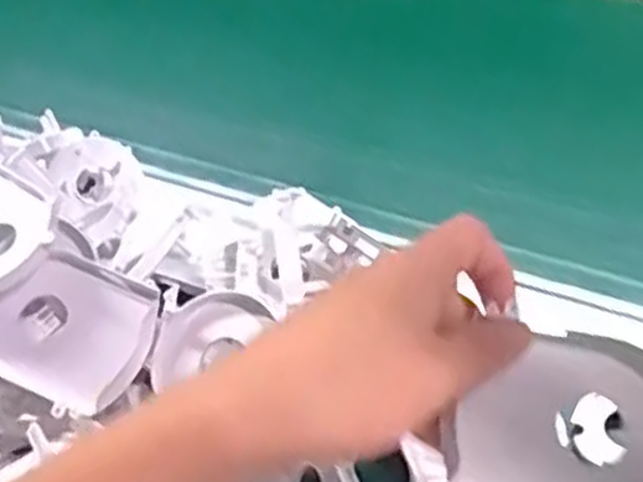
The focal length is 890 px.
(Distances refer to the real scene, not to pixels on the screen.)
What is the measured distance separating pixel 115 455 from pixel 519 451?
0.14 m

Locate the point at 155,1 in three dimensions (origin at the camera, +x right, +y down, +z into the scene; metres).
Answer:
(-0.184, -0.264, 0.971)

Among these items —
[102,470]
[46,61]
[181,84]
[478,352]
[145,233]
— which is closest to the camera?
[102,470]

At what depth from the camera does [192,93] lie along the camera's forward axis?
102.8 cm

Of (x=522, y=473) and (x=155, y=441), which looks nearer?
(x=155, y=441)

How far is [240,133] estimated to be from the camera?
1.01 m

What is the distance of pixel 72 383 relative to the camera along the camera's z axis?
0.42 metres

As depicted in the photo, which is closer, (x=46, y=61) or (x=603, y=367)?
(x=603, y=367)

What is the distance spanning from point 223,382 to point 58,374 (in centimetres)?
18.1

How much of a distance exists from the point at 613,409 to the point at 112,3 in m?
0.84

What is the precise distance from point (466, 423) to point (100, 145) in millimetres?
368

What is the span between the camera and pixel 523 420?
1.037 feet

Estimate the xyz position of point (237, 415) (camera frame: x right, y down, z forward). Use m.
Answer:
(-0.025, 0.051, 0.264)

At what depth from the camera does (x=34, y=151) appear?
58.1 centimetres

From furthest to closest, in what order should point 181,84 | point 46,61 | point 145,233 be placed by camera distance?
point 46,61, point 181,84, point 145,233

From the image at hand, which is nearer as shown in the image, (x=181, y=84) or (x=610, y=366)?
(x=610, y=366)

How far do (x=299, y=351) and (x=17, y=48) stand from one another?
109.2 cm

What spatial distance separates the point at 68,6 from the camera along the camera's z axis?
3.351 feet

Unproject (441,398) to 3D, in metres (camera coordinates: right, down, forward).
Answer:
(0.039, 0.051, 0.290)

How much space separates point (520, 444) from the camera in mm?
316

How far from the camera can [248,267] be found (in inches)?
18.06

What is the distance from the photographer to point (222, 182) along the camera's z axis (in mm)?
665
